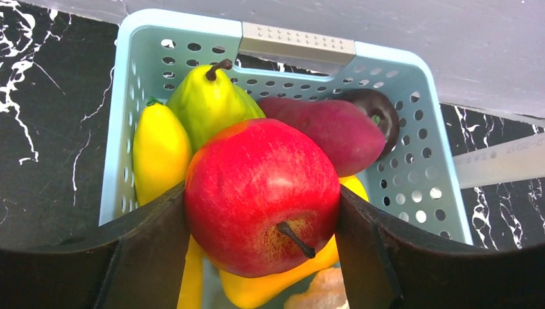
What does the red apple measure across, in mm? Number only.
65

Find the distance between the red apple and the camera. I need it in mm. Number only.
102

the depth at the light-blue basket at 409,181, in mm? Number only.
223

